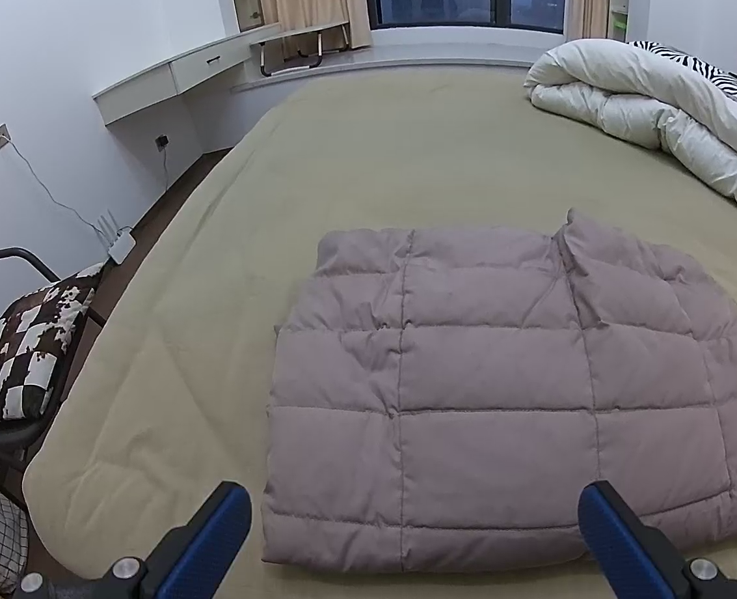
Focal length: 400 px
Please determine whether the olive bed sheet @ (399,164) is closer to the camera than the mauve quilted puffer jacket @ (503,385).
No
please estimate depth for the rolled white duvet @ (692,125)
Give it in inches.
Around 25.4 in.
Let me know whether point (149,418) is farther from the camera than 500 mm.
No
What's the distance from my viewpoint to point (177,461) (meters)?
Point (177,461) sits about 0.342 m away.
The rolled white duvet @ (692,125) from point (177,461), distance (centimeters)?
Just about 114.5 cm.
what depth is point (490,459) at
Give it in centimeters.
That's 24.0 cm.
